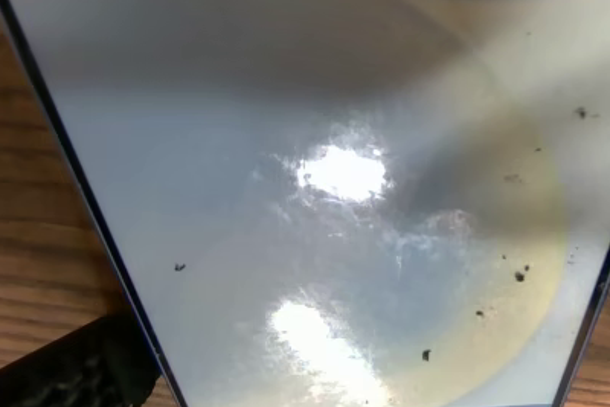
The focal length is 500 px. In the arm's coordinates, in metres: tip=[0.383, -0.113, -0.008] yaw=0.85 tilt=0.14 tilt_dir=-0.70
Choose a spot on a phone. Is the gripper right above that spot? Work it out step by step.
Phone: at (360, 75)
Where the gripper would land: (371, 340)
Offset right in the picture: about -0.002 m
Offset up in the picture: about 0.055 m
Picture right, in the arm's axes = (cos(yaw), sin(yaw)) = (cos(0.85), sin(0.85)) = (0.660, 0.751)
Picture up, in the arm's axes = (-sin(yaw), cos(yaw)) = (-0.751, 0.660)
Move = offset right * picture right + offset up * picture up = -0.002 * (0.660, 0.751) + 0.055 * (-0.751, 0.660) = (-0.043, 0.035) m
New position = tip + move = (0.383, -0.113) + (-0.043, 0.035) = (0.340, -0.078) m
Distance to move = sqrt((-0.043)^2 + 0.035^2) = 0.055 m
Lined up (within 0.02 m)? 0.055 >= 0.02, so no
